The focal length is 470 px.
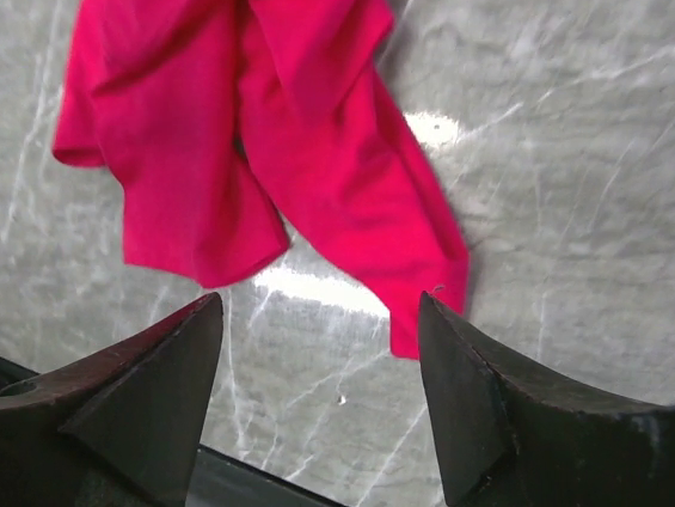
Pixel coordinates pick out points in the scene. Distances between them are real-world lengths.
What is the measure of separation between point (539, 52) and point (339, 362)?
21.4 centimetres

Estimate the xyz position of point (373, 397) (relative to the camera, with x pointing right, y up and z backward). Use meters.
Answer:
(0.023, -0.091, -0.298)

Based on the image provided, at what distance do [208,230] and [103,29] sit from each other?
152 millimetres

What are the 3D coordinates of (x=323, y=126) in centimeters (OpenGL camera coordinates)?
(-0.8, 7.4, -27.1)

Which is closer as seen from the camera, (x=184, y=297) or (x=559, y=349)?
(x=559, y=349)

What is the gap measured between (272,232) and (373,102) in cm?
10.7

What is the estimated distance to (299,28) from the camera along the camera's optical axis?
23.8 cm

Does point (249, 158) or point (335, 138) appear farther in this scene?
point (249, 158)

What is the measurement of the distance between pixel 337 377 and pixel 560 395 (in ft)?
0.807

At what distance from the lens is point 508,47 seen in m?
0.246

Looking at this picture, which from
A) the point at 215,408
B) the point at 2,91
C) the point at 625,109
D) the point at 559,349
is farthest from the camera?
the point at 2,91

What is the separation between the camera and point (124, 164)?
0.351 m

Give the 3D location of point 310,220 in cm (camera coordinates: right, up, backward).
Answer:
(-1.7, 2.0, -28.2)

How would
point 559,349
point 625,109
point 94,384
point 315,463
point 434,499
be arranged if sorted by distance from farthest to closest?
1. point 315,463
2. point 434,499
3. point 559,349
4. point 625,109
5. point 94,384

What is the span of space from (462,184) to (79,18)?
30.6 cm

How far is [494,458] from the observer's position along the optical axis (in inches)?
2.97

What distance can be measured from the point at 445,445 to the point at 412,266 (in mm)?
150

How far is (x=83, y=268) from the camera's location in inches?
15.90

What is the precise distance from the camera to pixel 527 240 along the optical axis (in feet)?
0.824

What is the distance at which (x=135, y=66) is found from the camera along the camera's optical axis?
0.997ft

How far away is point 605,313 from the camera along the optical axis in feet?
0.782

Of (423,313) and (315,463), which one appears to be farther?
(315,463)

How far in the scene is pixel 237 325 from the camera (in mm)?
338
